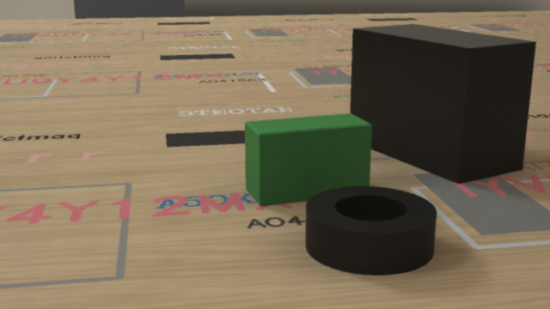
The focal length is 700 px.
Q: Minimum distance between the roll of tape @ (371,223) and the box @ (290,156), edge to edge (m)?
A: 0.03 m
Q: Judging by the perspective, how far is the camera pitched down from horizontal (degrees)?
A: 17°
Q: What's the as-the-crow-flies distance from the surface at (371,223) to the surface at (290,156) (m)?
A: 0.08 m
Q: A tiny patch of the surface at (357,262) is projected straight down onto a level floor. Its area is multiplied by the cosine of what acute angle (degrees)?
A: 90°
